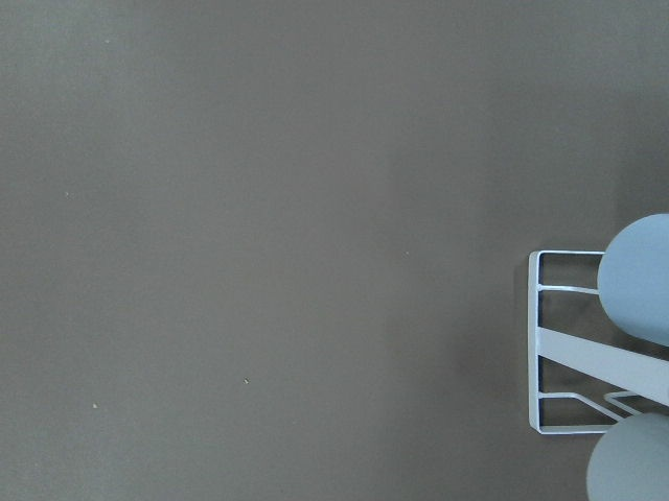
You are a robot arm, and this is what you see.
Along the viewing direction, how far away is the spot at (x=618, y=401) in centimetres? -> 35.9
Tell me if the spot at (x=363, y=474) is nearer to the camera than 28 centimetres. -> No.
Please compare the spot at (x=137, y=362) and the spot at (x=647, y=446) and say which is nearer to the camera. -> spot at (x=647, y=446)
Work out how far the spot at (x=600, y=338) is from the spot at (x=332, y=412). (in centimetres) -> 20.7
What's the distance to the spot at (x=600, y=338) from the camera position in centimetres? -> 36.3
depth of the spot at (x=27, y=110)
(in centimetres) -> 35.9
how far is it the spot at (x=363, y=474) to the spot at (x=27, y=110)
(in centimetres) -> 36.6
